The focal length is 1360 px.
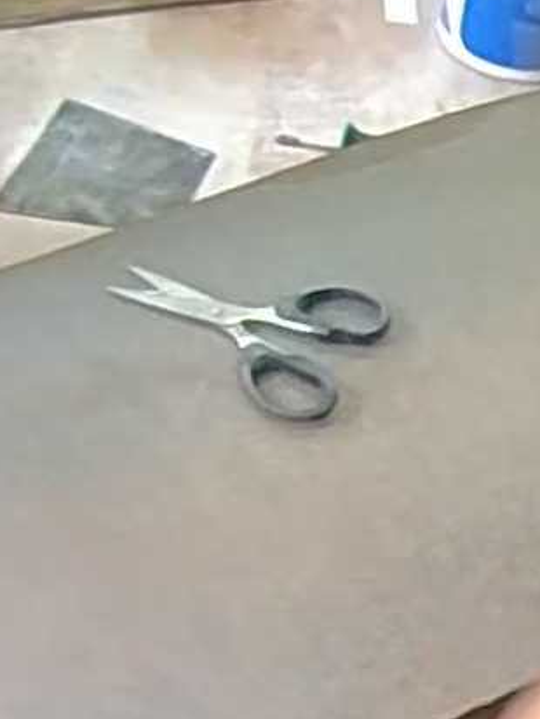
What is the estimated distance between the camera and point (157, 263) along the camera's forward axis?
63.4cm

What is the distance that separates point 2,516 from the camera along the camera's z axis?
0.559m

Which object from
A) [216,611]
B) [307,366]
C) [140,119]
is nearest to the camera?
[216,611]

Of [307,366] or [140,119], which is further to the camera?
[140,119]

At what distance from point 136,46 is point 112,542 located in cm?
35.1

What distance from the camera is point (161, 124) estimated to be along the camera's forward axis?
75.6 centimetres

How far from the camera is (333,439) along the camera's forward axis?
0.575 m

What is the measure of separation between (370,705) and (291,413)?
13.3 centimetres

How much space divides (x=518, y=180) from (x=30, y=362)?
0.820 ft

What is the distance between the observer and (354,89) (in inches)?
31.23

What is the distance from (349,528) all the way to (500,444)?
7.7 cm

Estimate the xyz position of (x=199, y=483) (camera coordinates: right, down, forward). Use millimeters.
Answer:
(-28, 51, 566)

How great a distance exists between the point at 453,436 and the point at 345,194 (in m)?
0.141

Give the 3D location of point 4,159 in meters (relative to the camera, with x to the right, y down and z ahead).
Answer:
(-0.137, -0.105, 0.731)

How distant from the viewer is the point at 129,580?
541mm

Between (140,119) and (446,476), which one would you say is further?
(140,119)

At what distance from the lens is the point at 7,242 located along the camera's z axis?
2.274 ft

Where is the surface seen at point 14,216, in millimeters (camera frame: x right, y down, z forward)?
(-127, -72, 701)

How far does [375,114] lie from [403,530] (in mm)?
309

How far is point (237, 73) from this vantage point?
2.594ft

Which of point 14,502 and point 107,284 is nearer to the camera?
point 14,502

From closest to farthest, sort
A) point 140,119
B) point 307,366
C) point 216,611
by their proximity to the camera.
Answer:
point 216,611, point 307,366, point 140,119

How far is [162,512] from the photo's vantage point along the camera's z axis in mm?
558
